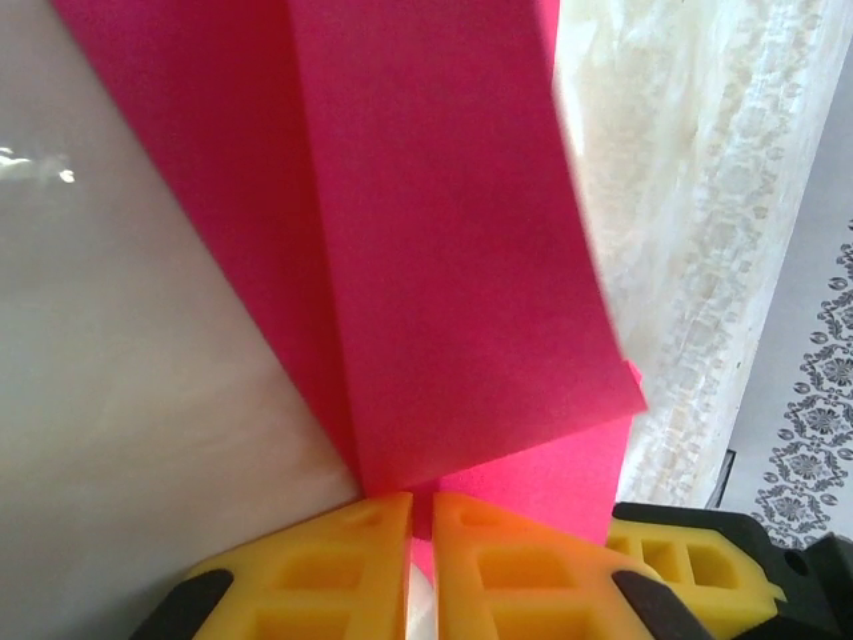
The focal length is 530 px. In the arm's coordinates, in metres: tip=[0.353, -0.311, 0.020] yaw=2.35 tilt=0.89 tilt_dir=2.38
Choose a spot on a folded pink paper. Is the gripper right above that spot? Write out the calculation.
Folded pink paper: pixel (440, 267)
Spot straight below the gripper: (399, 502)
Gap right in the picture ≈ 0.003 m
Gap up in the picture ≈ 0.045 m
Picture right, in the arm's axes = (cos(yaw), sin(yaw)) = (cos(2.35), sin(2.35)) = (-0.703, 0.711)
Picture up, in the arm's axes = (-sin(yaw), cos(yaw)) = (-0.711, -0.703)
Move = gap right × picture right + gap up × picture up = 0.003 × (-0.703, 0.711) + 0.045 × (-0.711, -0.703) = (-0.034, -0.030) m
New position = tip + move = (0.353, -0.311) + (-0.034, -0.030) = (0.319, -0.341) m
Distance to move = √((-0.034)² + (-0.030)²) = 0.045 m
Lined up (within 0.02 m)? 0.045 ≥ 0.02, so no
